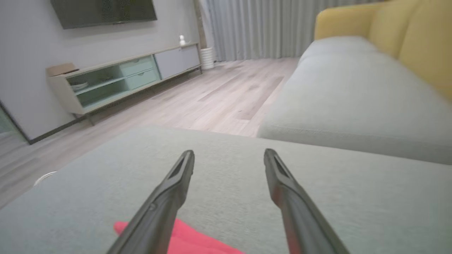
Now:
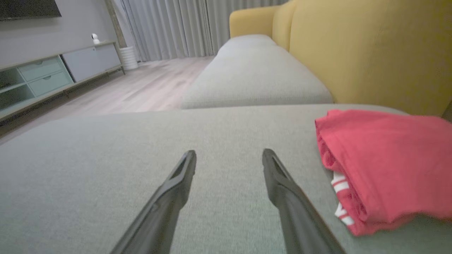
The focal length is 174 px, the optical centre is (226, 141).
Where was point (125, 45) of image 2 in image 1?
[206, 46]
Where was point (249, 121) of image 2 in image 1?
[388, 198]
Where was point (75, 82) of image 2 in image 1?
[161, 79]
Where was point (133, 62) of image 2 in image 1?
[210, 62]
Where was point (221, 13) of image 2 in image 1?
[306, 12]
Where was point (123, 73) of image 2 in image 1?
[201, 72]
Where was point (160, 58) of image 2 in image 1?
[235, 58]
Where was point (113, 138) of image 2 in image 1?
[198, 178]
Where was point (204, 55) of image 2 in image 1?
[280, 57]
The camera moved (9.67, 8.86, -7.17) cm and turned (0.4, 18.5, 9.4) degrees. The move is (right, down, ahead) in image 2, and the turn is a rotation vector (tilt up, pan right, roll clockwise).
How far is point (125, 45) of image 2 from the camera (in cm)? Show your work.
Same point in image 1: (206, 46)
Lens distortion: small
Without the rotation = (206, 46) rotated by (-0.4, -18.5, -9.4) degrees = (127, 47)
Disparity in x = 127 − 125 = 2 px, too small to triangulate
Depth by eye ≈ 303.0 cm
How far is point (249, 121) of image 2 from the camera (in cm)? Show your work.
Same point in image 1: (388, 198)
Lens distortion: too large to triangulate
Depth by eye ≈ 35.6 cm
